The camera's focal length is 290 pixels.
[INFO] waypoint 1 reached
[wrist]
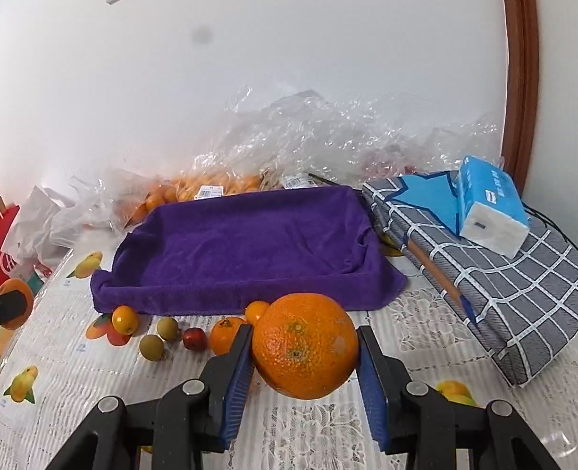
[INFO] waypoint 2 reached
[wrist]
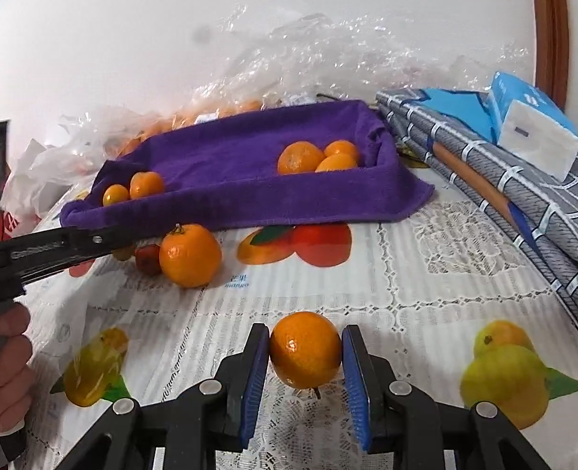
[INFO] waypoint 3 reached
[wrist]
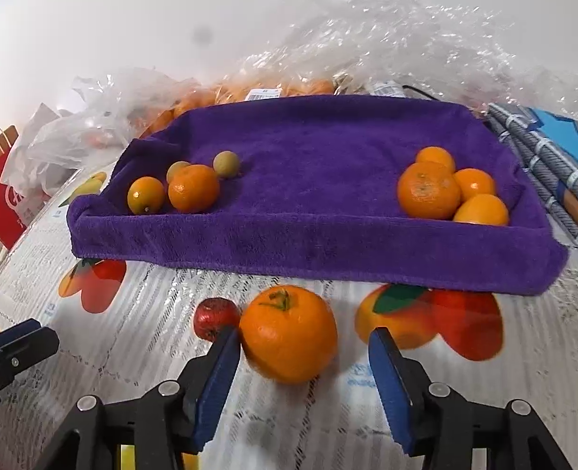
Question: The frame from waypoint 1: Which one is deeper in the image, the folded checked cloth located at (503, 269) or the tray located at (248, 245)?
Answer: The tray

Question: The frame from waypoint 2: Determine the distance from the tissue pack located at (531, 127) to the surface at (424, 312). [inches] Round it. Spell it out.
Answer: Eight inches

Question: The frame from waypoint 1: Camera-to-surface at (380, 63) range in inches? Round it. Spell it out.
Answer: Eighteen inches

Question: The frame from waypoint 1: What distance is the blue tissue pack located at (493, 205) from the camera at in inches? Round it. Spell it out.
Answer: Eleven inches

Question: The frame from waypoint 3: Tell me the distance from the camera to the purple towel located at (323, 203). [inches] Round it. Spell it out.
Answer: Eight inches

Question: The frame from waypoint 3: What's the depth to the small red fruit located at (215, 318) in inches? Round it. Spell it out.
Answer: Five inches

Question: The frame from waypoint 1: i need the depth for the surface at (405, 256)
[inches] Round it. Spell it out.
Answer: Fourteen inches

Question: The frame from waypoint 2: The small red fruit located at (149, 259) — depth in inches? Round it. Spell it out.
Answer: Eight inches

